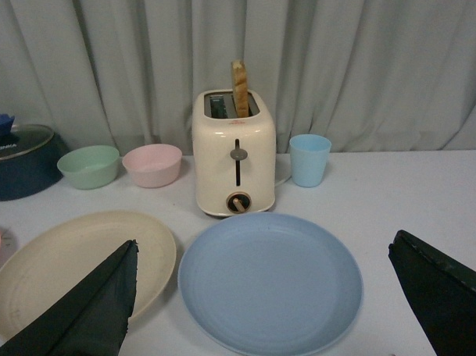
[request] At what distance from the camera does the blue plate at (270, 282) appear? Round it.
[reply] About 40 cm.
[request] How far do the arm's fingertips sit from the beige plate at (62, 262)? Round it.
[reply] roughly 43 cm
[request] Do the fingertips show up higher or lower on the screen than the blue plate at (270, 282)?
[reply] The fingertips are higher in the image.
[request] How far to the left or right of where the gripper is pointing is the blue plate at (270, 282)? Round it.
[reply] 5 cm right to line up with the blue plate at (270, 282).
